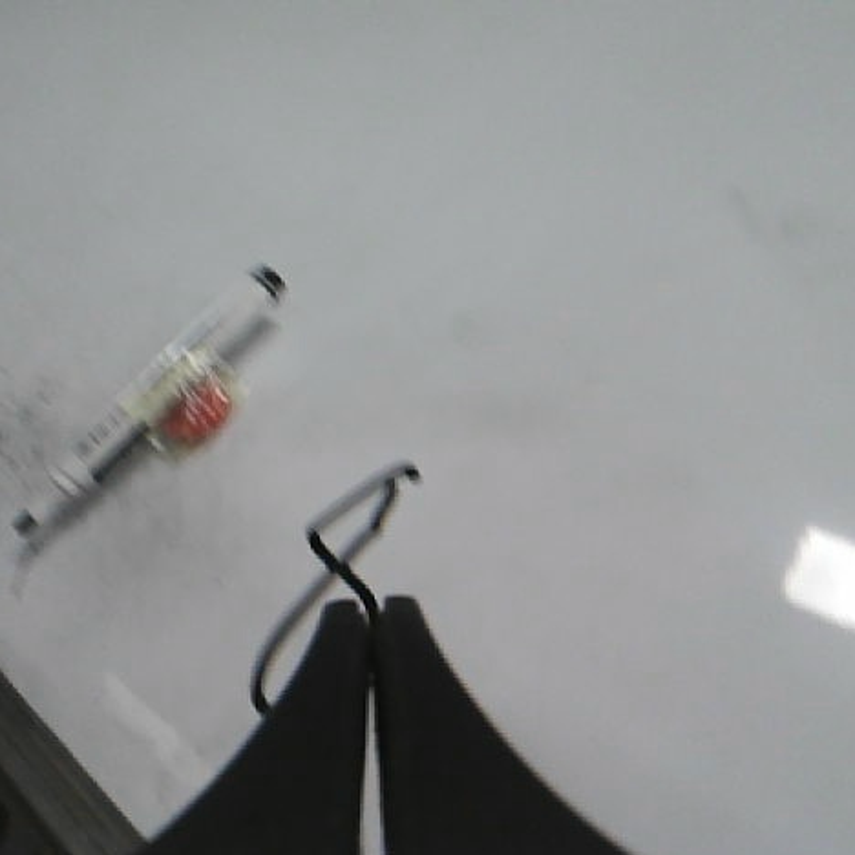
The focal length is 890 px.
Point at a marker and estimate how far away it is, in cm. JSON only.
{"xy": [232, 324], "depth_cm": 38.3}
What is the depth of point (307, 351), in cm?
36.1
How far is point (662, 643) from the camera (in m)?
0.253
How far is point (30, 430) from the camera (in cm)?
38.1
